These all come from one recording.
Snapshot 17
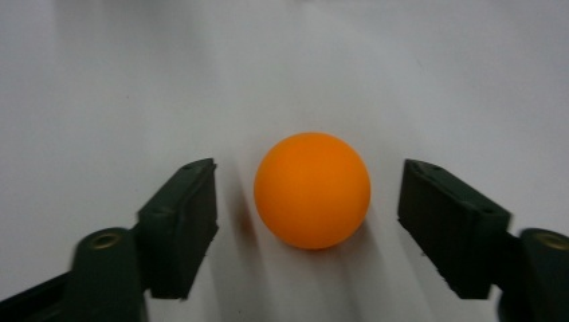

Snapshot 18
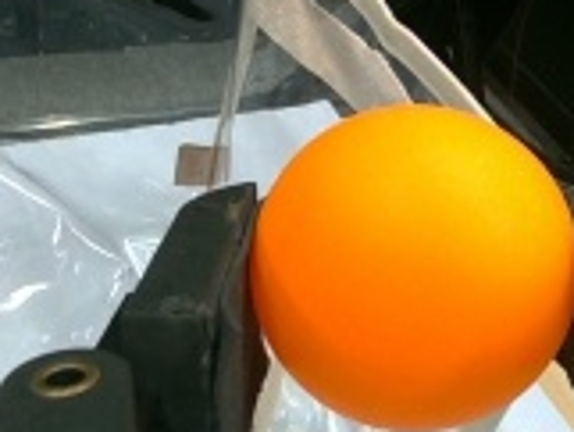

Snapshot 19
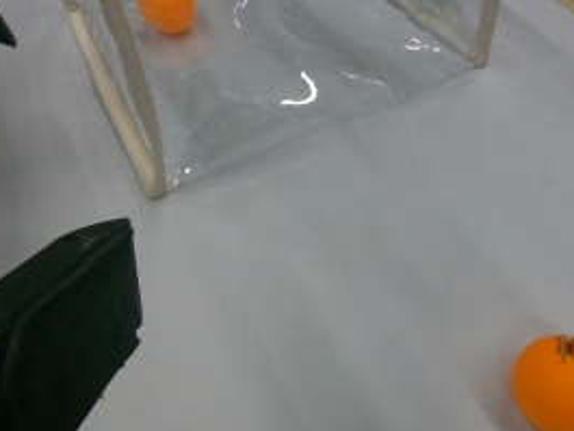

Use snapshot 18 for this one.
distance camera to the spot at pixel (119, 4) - 364 millimeters
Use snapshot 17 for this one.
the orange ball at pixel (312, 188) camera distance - 86 millimeters
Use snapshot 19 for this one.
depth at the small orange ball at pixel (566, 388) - 167 millimeters
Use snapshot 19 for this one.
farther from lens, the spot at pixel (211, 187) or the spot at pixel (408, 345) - the spot at pixel (211, 187)
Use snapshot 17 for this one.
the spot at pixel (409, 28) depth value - 159 millimeters
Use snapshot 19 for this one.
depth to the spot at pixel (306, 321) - 224 millimeters
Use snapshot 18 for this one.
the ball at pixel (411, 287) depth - 81 millimeters
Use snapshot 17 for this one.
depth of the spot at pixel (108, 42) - 138 millimeters
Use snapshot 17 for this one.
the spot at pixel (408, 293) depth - 110 millimeters
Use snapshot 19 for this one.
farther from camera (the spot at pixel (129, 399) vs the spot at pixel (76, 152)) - the spot at pixel (76, 152)
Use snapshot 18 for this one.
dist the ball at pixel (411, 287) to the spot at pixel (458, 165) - 15 millimeters
